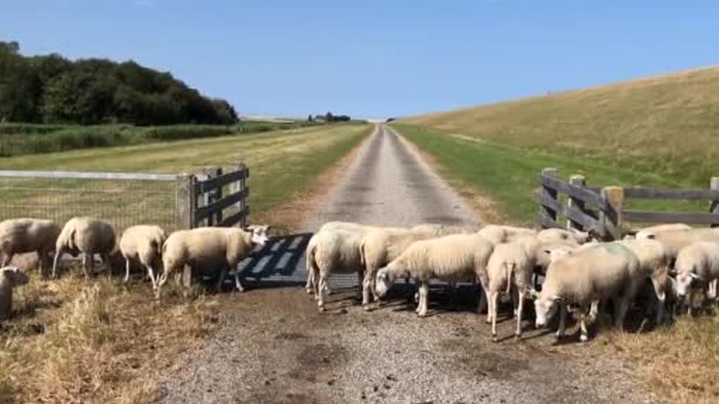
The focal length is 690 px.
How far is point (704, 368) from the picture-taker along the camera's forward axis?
6.72 m

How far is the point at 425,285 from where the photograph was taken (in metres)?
9.09

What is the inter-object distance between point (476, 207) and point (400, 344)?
40.8 feet

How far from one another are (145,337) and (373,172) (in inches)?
1012

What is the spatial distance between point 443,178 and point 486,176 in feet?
6.01

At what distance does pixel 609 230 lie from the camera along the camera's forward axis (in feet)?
33.7

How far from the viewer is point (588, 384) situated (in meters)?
6.56

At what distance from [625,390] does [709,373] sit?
35.8 inches

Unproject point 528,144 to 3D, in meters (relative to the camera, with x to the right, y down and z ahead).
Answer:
(14.67, -5.01, 59.70)

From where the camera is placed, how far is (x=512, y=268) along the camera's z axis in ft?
27.4

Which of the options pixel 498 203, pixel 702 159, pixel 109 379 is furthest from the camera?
pixel 702 159

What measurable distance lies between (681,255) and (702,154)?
29.8 meters

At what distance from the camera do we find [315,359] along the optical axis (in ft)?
23.8

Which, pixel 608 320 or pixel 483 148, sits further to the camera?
pixel 483 148

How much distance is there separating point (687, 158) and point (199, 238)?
3075 cm

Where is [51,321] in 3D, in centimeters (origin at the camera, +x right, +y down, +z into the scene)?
(-374, 146, 852)

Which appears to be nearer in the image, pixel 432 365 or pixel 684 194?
pixel 432 365

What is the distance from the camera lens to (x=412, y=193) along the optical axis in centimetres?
2362

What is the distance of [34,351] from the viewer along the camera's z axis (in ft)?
23.5

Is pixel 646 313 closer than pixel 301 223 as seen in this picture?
Yes

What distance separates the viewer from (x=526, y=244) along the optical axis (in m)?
9.31

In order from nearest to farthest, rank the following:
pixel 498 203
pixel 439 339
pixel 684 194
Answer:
pixel 439 339, pixel 684 194, pixel 498 203

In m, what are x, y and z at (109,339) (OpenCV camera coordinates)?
(-2.75, 1.51, 7.66)
